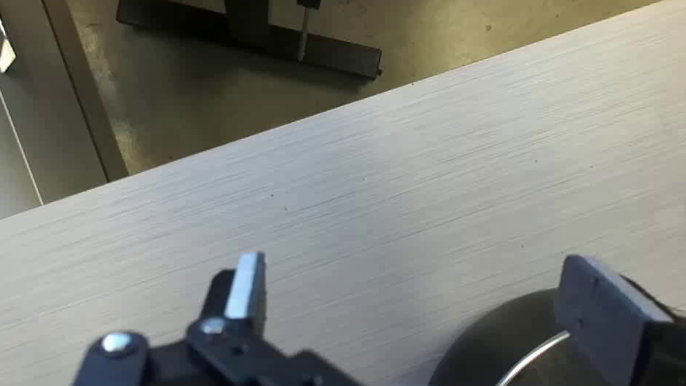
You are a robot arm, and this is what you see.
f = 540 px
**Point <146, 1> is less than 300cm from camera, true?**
Yes

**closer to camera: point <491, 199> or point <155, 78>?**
Point <491, 199> is in front.

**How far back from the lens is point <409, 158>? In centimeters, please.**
I'd say 42.6cm.

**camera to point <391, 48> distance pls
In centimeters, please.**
Depth: 144.3cm.

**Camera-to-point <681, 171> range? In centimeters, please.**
Roughly 45.6cm.

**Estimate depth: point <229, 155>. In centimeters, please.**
Close to 41.0cm.

